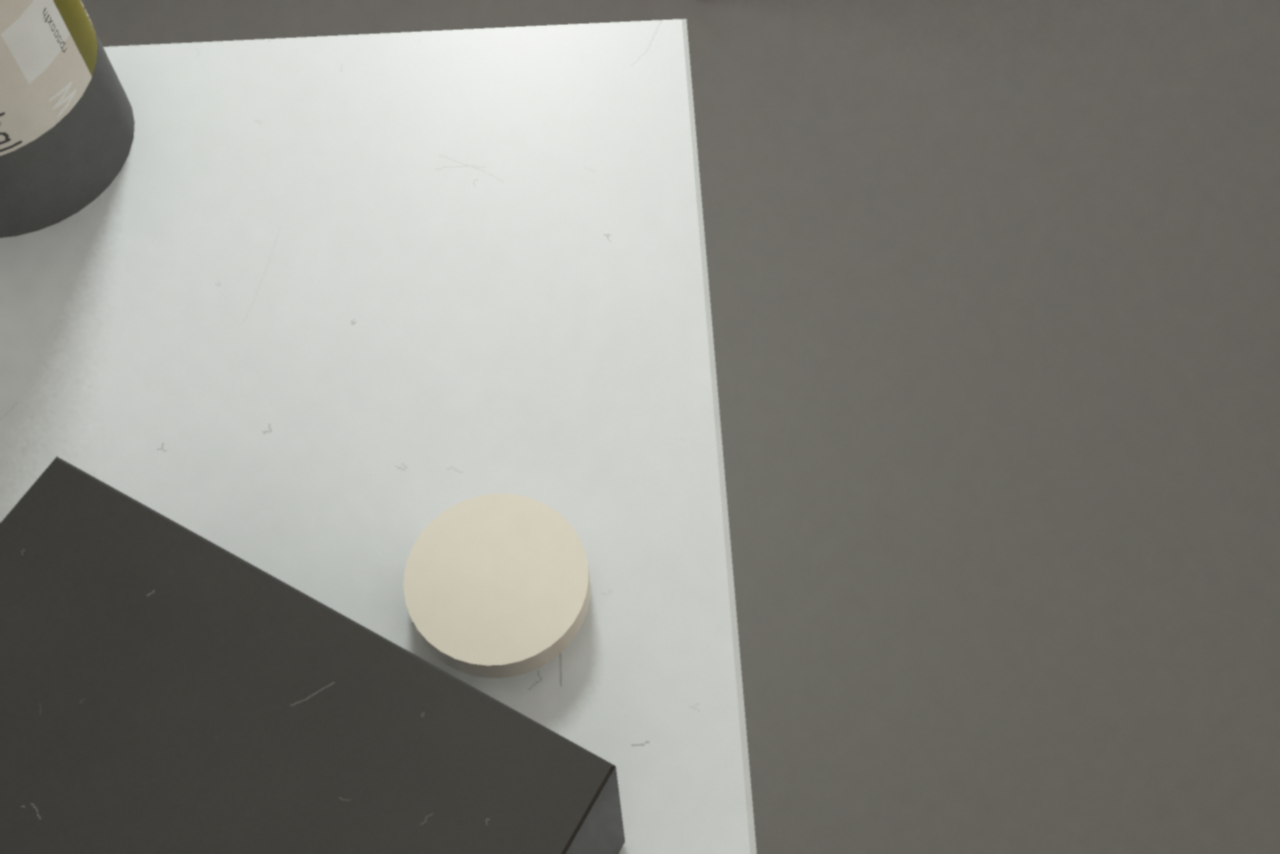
### What's the straight distance from the spot at pixel (x=1253, y=558) over to the spot at pixel (x=263, y=557), in cm? Tell me briefly.
Roughly 112.9cm in a straight line.

### From where this photo was taken, how far away is the spot at pixel (x=1048, y=678), in cm? Answer in a sentence.
The spot at pixel (x=1048, y=678) sits about 128.1cm away.

### distance from camera to the spot at pixel (x=406, y=247), in cm? Tell me briefly.
Looks like 50.4cm.

### What's the z-distance of the spot at pixel (x=423, y=812) from the camera, in cm? Answer in a sentence.
I'd estimate 32.8cm.

### The spot at pixel (x=479, y=660) is how far from the camera, in cm? Answer in a sentence.
It's 41.7cm away.

